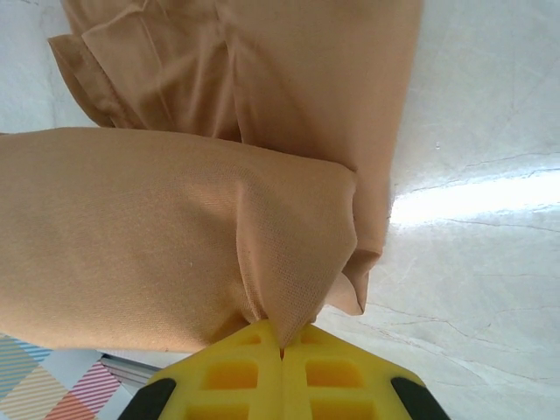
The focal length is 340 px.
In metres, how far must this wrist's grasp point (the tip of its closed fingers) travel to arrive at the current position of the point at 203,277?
0.04

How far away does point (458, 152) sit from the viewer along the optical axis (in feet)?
0.51

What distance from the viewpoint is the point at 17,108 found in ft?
0.99

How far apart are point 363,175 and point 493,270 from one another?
0.09 m

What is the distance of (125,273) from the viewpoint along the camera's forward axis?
11.6 cm

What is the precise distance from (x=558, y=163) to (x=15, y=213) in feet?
0.70

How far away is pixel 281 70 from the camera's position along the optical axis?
0.16 meters

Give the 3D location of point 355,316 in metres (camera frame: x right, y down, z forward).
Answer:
(0.059, 0.078, 0.254)

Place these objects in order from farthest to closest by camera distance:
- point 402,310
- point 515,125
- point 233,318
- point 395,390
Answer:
point 402,310 > point 515,125 > point 233,318 > point 395,390

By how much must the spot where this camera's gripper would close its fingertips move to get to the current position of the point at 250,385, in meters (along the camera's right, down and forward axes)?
(-0.007, 0.001, -0.021)

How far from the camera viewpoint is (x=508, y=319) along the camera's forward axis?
195 millimetres

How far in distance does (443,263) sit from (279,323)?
0.14 metres

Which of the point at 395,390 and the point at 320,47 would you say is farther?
the point at 320,47

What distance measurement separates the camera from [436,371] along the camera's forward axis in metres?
0.25

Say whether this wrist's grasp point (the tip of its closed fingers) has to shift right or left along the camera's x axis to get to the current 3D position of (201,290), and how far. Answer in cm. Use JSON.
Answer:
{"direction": "left", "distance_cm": 2.6}

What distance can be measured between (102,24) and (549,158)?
23.8 cm

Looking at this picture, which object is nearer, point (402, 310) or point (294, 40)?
point (294, 40)

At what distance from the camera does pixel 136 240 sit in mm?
118

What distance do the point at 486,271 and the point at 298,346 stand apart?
0.503 feet

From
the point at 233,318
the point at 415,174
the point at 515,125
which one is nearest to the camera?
the point at 233,318

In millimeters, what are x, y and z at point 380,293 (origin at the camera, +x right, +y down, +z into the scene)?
(70, 55, 230)

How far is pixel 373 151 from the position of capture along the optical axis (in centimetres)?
16.8

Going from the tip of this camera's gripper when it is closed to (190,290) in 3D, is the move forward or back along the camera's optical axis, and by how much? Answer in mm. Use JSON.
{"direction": "forward", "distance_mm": 19}

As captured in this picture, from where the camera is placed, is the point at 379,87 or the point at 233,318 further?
the point at 379,87

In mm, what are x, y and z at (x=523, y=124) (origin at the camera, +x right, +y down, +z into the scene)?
(100, -35, 137)

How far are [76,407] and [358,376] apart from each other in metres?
0.85

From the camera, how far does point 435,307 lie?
0.21 m
